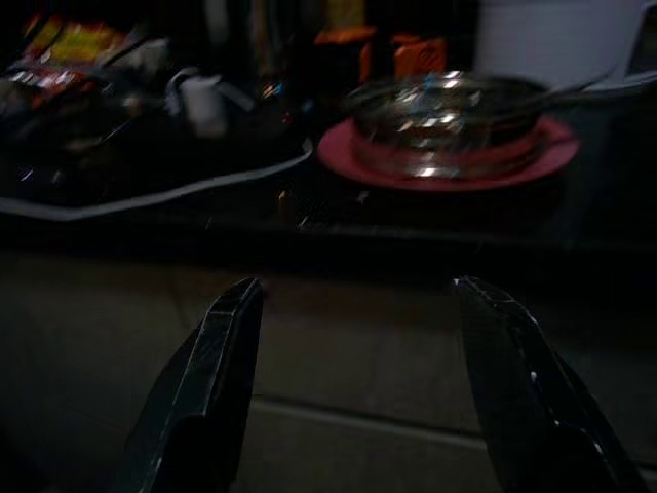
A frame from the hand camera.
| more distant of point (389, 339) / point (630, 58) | point (630, 58) |
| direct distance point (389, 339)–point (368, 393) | 0.086 meters |
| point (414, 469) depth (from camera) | 0.481 meters |
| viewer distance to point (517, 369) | 0.076 meters |
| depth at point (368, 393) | 0.426 meters |
